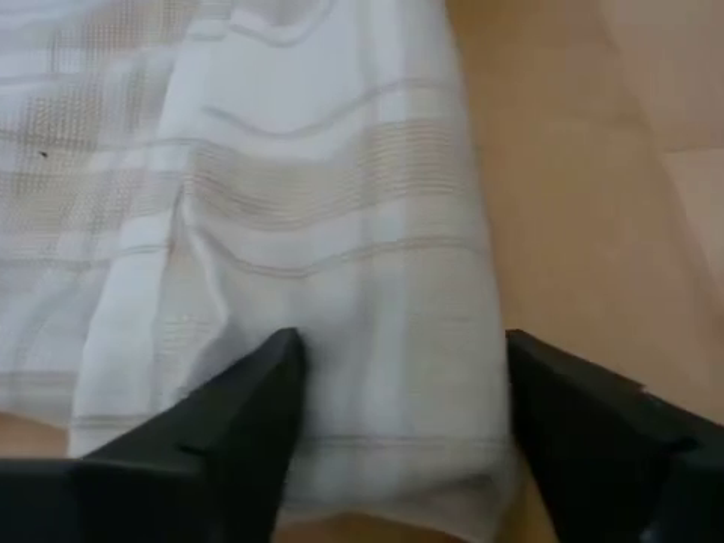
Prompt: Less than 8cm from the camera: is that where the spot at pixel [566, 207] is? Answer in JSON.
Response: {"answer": false}

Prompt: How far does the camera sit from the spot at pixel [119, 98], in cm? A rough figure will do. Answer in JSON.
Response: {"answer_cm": 15}

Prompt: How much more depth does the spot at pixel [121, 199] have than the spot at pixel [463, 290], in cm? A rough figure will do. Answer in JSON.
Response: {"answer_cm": 3}

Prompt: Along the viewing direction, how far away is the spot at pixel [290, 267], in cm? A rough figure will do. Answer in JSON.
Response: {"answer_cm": 12}

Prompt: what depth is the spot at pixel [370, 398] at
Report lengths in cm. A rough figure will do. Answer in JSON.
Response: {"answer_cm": 10}

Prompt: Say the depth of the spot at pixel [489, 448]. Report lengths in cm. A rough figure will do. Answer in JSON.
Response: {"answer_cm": 10}

